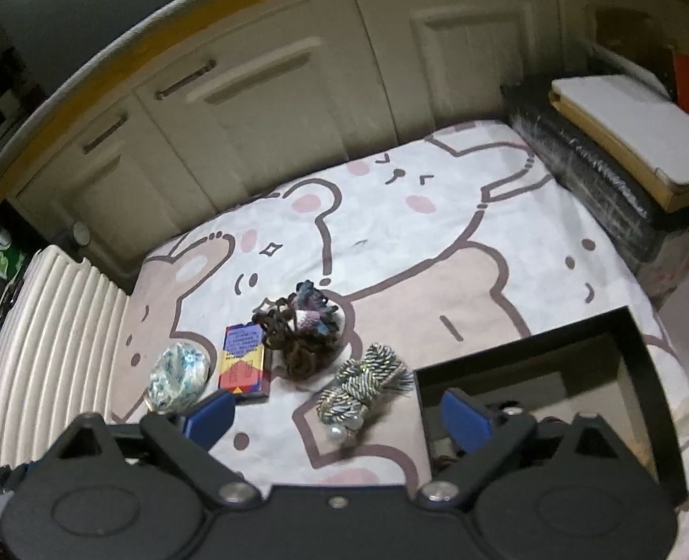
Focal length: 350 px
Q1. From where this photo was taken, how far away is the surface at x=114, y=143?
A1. approximately 43.7 cm

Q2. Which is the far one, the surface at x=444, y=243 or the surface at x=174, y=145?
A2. the surface at x=174, y=145

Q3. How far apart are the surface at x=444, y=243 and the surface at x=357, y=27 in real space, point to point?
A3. approximately 32.3 cm

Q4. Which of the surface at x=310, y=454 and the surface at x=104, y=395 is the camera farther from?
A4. the surface at x=104, y=395

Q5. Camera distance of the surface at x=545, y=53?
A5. approximately 41.8 cm

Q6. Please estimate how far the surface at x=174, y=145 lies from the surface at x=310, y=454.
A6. approximately 48.1 cm

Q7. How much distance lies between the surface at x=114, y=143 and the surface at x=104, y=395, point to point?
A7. approximately 39.9 cm

